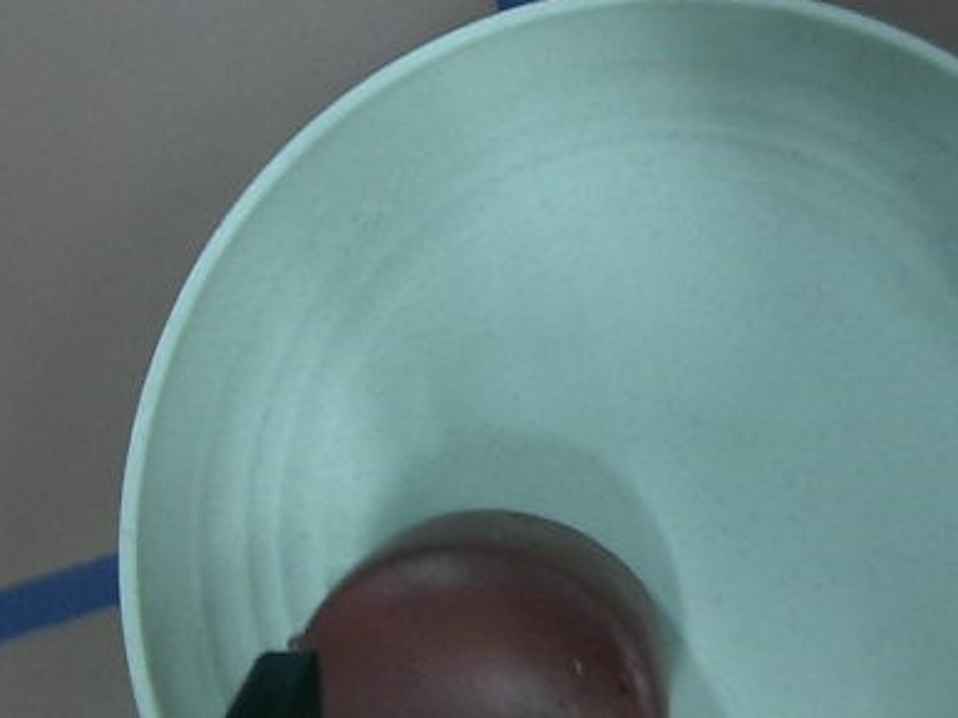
(1) If we only count the gripper's forward direction, how far is the plate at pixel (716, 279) from the fingertips? In cm, please.
Solution: Roughly 7.8 cm
(2) In the wrist view, how should the gripper be shifted to sit in line with the plate? In cm, please.
Solution: Right by 1.7 cm and up by 4.7 cm
